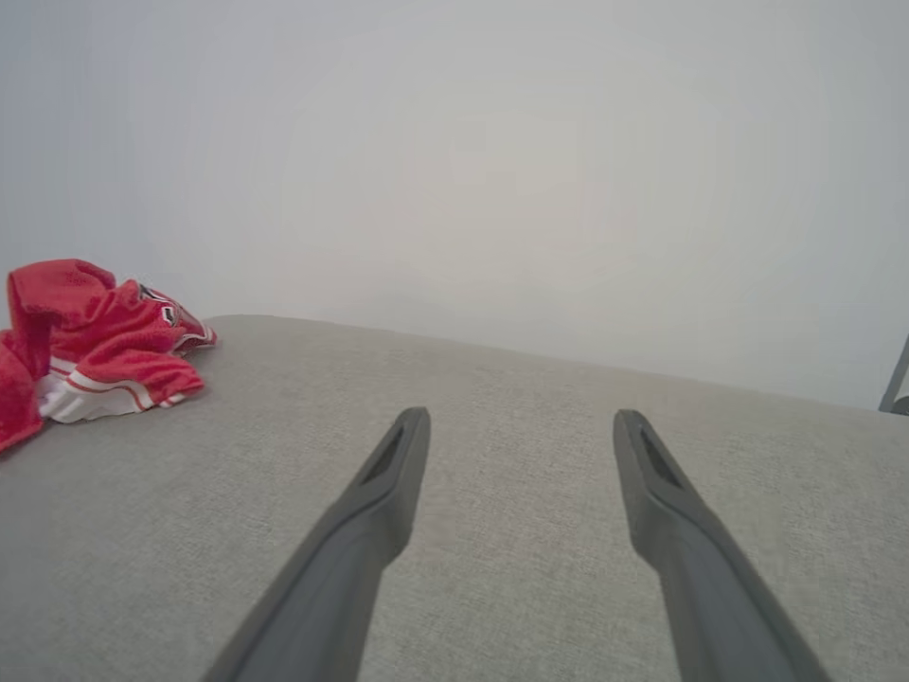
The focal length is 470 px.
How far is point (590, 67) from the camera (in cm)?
49.7
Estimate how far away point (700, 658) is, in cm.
6.1
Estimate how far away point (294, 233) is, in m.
0.719
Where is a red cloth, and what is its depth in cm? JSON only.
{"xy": [88, 363], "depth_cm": 33.5}
